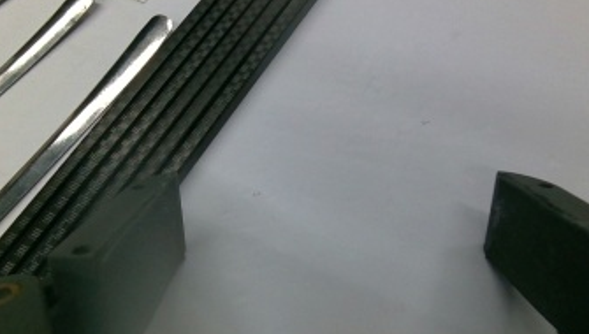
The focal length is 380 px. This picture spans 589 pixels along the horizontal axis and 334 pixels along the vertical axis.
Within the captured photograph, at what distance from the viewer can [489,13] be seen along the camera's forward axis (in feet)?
0.458

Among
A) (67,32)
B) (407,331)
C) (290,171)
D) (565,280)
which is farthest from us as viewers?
(67,32)

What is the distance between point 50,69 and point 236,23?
0.219 feet

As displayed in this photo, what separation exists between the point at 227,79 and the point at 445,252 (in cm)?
8.3

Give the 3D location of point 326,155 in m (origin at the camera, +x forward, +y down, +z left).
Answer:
(0.114, -0.003, -0.010)

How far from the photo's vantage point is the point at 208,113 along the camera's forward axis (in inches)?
4.63

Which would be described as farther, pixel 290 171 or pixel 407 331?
pixel 290 171

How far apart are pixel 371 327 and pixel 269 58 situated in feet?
0.292

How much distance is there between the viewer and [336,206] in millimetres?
107

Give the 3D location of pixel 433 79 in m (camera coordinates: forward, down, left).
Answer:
(0.126, -0.029, -0.046)

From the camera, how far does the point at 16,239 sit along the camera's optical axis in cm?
10.1

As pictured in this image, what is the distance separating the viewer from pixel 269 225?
10.4cm

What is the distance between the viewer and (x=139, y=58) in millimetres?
131

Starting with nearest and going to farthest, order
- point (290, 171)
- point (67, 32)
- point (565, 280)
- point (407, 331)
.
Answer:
point (565, 280)
point (407, 331)
point (290, 171)
point (67, 32)

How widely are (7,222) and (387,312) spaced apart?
10.6cm

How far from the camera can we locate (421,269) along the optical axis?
98 mm

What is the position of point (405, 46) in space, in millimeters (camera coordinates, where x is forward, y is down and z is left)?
(133, -42, -39)

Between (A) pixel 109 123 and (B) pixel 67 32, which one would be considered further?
(B) pixel 67 32

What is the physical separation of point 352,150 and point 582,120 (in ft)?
0.240

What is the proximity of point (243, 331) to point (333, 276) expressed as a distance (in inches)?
1.01

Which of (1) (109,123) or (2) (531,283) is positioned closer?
(2) (531,283)

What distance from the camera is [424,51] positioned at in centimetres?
13.2

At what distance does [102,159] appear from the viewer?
11.1 centimetres
